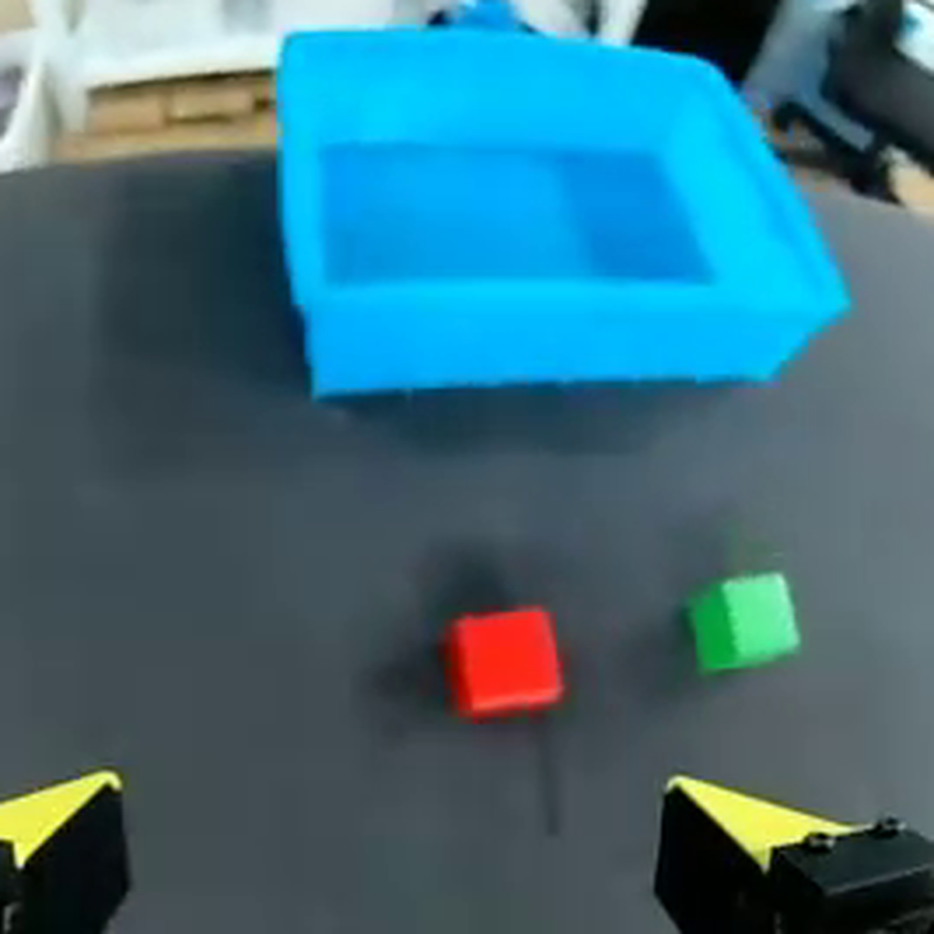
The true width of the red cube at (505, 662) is thirty-eight millimetres.
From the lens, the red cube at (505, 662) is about two hundred thirty-eight millimetres away.
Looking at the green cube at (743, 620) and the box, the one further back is the box.
